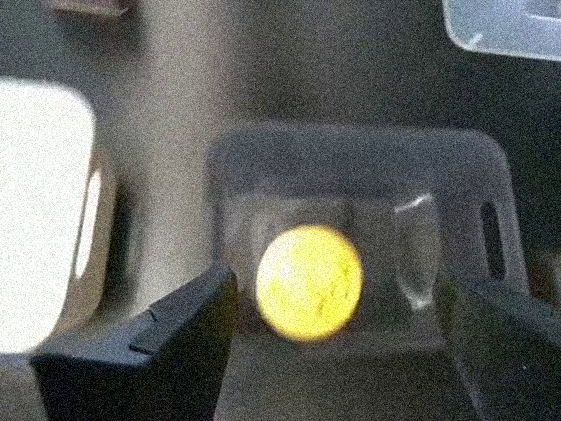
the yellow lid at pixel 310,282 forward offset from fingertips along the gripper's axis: 6 cm
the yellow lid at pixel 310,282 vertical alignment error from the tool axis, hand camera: 4 cm down
